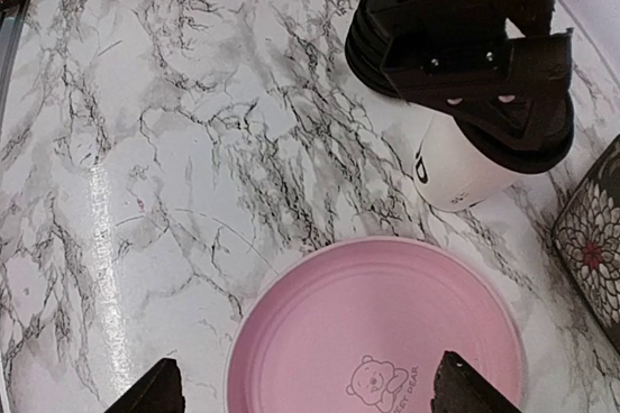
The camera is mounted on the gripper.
the white cup at (455,176) lateral displacement from the fingertips:
96 mm right
finger-to-pink plate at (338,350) gap:
161 mm
the black flowered dish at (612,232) depth:
285 mm
fingers to the white cup at (455,176) forward along the approach axis:
153 mm
